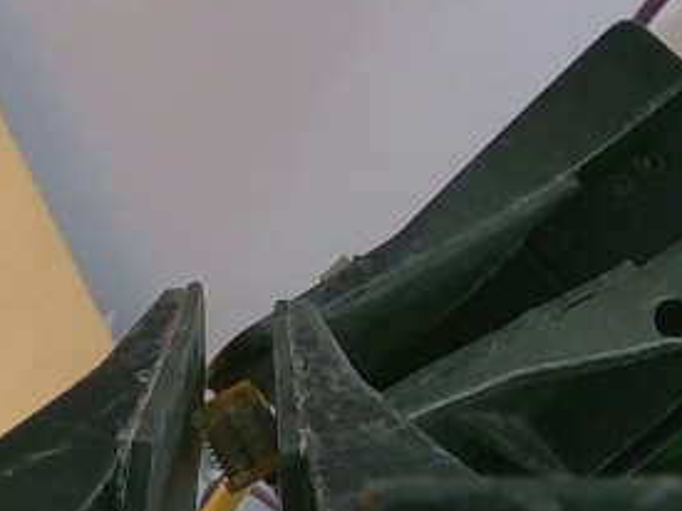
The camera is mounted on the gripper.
Please estimate how far the surface at 246,207 lies from the surface at 591,18. A rough figure will do. -> 31 cm
Calculate the distance from the surface at 353,152 to the surface at 261,358. A rough figure will do. -> 63 cm
Which is nearer in depth, the surface at 231,422 or the surface at 90,100? -> the surface at 231,422
What is the depth value of the surface at 221,256? A rough figure will do. -> 82 cm
I want to know how far the surface at 246,207 is from the camera. A rough figure will do. -> 80 cm
From where the camera is, is the surface at 353,152 the more distant one compared to the surface at 261,358? Return a boolean. -> true
What depth does the camera see the surface at 591,18 at? A rough figure will do. -> 74 cm
